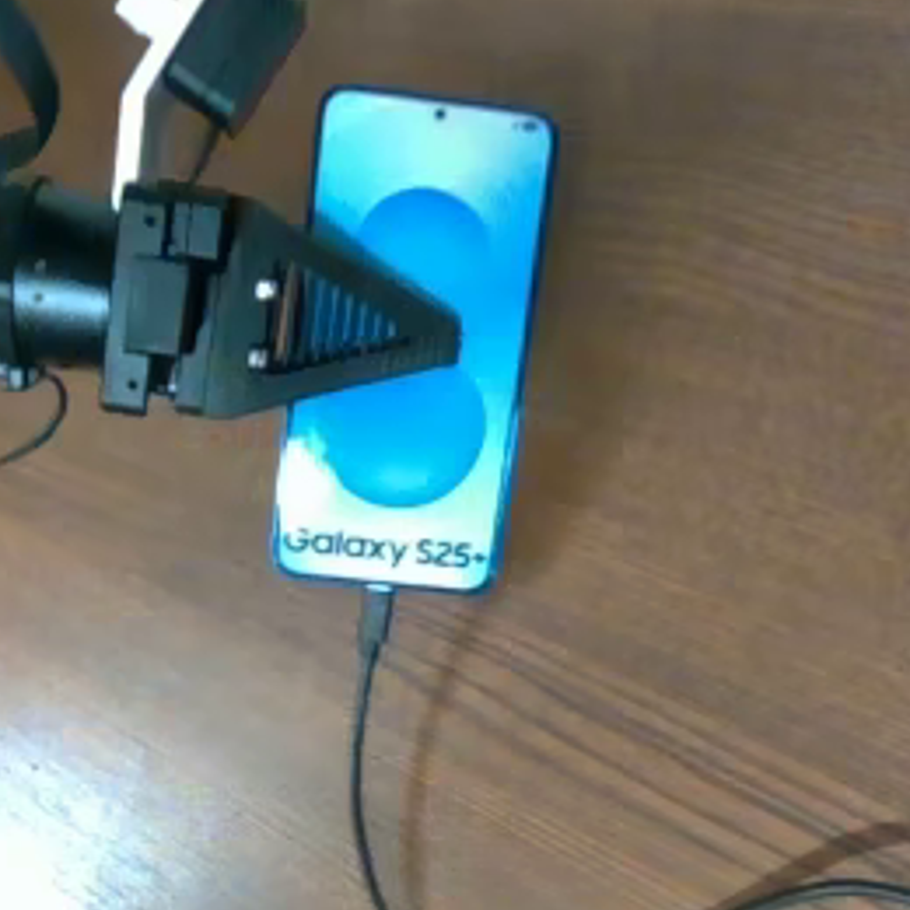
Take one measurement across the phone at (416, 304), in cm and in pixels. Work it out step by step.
Physical size ≈ 15.7 cm
Edge pixels: (382, 583), (442, 100)
Size in pixels = sqrt((442 - 382)^2 + (583 - 100)^2) = 487 px
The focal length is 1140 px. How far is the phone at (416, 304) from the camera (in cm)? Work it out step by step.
Distance from the camera = focal length * physical size / size in pixels = 1140 * 15.7 / 487 = 36.8 cm
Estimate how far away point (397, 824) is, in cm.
40.0
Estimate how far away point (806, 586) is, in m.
0.351
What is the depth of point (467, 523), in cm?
37.8
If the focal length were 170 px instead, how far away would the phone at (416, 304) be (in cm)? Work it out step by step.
Distance from the camera = focal length * physical size / size in pixels = 170 * 15.7 / 487 = 5.5 cm
